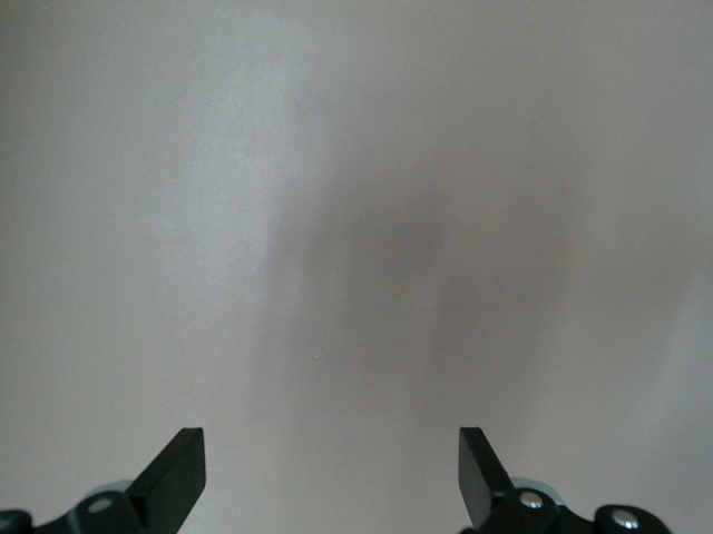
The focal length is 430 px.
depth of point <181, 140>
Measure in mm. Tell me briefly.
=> Close to 339 millimetres.
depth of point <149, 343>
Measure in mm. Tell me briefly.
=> Close to 362 millimetres.
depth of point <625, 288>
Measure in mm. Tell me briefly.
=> Close to 419 millimetres.
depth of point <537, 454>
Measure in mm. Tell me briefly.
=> Close to 438 millimetres.
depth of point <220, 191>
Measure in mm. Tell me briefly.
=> Close to 350 millimetres.
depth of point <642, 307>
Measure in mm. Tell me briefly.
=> Close to 425 millimetres.
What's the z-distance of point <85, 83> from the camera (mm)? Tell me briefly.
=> Close to 322 millimetres.
